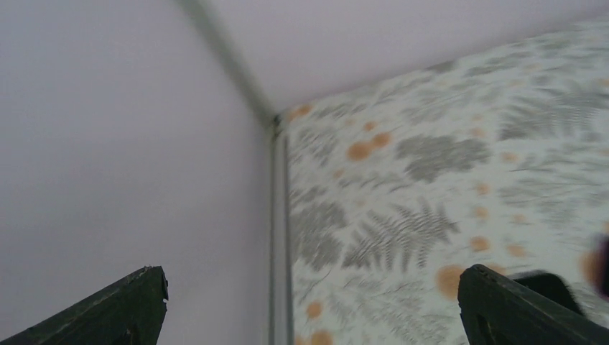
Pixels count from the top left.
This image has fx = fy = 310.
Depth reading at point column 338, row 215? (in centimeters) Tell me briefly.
Point column 338, row 215 sits about 46.2 centimeters away.
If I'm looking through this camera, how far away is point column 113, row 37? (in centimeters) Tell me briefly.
29.6 centimeters or so.
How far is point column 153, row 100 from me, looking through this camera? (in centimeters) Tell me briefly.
It's about 33.1 centimeters away.
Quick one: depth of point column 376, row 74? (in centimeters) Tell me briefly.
Depth: 58.8 centimeters.
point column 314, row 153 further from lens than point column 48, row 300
Yes
